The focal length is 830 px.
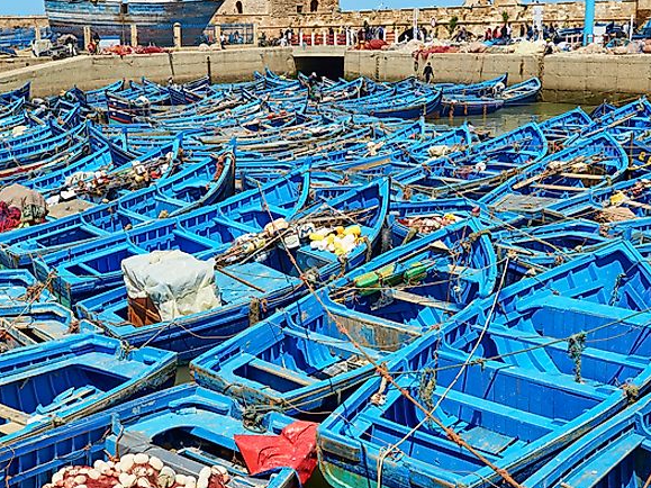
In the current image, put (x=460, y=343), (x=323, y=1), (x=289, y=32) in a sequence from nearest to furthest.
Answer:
(x=460, y=343), (x=289, y=32), (x=323, y=1)

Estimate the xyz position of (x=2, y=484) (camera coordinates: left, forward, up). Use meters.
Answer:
(2.74, 6.83, -2.04)

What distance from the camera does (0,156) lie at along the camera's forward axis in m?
22.4

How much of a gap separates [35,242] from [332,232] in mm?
5229

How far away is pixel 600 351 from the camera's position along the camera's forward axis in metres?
9.66

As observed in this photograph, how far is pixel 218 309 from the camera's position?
1076 centimetres

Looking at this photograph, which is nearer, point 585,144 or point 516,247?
point 516,247

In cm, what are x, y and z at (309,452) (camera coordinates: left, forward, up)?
(16, 799, -201)

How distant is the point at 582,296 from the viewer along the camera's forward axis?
11.7 meters

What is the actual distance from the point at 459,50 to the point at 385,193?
32.6 metres

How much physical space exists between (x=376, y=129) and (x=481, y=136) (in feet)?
11.7

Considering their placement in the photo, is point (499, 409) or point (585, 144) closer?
point (499, 409)

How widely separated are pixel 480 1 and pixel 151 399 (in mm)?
59152

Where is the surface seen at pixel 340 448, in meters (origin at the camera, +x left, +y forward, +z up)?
(-0.13, 7.57, -1.86)

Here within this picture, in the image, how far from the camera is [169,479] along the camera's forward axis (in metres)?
7.12

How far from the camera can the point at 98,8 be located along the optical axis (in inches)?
1878

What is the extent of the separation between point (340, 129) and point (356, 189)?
1024cm

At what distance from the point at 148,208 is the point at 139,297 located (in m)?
5.90

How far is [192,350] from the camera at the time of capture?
421 inches

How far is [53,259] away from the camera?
12930 mm

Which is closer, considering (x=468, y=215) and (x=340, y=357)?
(x=340, y=357)

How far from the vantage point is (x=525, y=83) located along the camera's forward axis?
3878 cm

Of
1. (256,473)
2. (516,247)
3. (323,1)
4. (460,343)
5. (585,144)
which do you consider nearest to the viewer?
(256,473)
